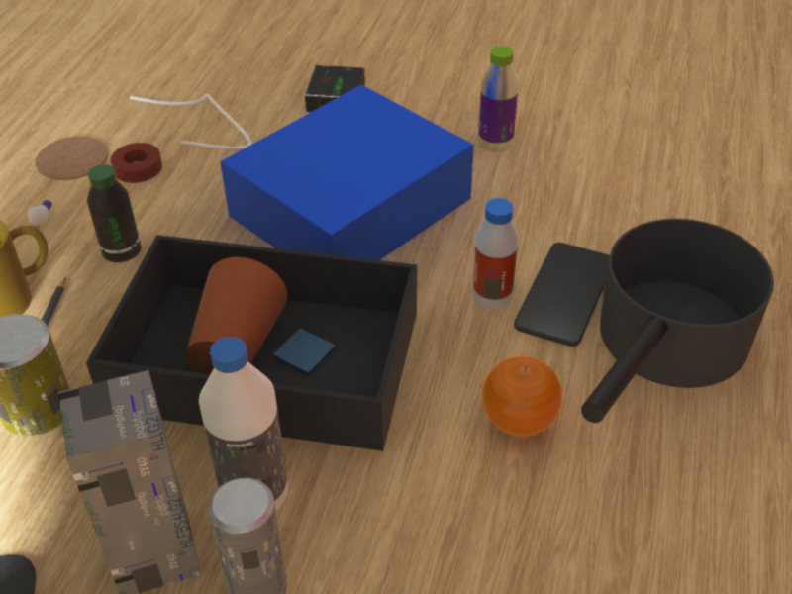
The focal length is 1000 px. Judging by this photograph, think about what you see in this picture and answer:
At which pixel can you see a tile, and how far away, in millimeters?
(304, 351), 1093 millimeters

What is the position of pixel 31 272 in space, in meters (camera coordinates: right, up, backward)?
(-0.426, 0.028, -1.171)

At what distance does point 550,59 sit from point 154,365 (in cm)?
80.8

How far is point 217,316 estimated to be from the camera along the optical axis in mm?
1029

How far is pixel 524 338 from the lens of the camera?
1.118 meters

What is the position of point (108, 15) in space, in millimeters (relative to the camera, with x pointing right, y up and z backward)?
(-478, 468, -1664)

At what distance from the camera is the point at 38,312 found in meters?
1.156

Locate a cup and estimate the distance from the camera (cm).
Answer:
(236,309), 103.7 cm

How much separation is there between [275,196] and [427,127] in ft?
0.744

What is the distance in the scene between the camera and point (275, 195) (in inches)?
46.01

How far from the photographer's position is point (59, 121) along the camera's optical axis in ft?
4.723

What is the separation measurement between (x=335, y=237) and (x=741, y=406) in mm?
471

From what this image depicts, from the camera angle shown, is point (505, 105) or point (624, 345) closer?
point (624, 345)

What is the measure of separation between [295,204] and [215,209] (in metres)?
0.177

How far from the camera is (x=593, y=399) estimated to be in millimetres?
891

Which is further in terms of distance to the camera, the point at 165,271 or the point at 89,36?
the point at 89,36

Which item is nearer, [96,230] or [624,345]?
[624,345]

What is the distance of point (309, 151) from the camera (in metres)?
1.231

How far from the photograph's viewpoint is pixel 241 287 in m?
1.054
